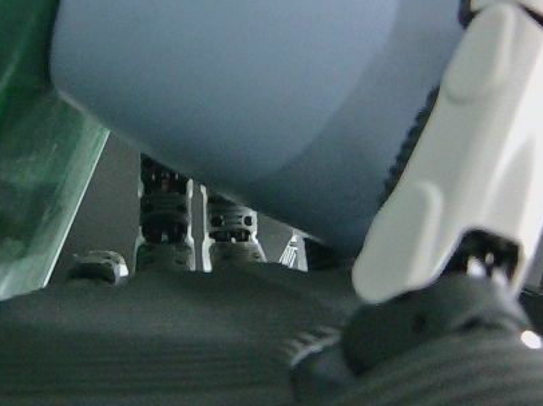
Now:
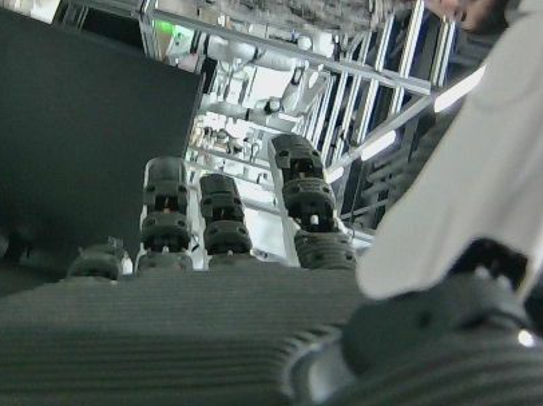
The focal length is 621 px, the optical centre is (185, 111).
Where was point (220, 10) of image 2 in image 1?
hidden
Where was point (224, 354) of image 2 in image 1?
on the gripper
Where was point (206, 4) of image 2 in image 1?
hidden
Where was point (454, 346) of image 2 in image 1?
on the gripper
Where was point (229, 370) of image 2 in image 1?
on the gripper
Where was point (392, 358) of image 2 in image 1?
on the gripper
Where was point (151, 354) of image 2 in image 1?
on the gripper
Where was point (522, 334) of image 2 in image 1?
on the gripper
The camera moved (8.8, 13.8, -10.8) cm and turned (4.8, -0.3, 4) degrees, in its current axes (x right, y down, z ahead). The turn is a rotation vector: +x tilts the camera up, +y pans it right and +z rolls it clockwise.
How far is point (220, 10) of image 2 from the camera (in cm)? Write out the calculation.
Same point in image 1: hidden, so can't triangulate
Depth ≈ 173.8 cm
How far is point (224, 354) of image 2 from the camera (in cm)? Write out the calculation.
Same point in image 1: it moves with the camera, so can't triangulate
Depth ≈ 8.5 cm
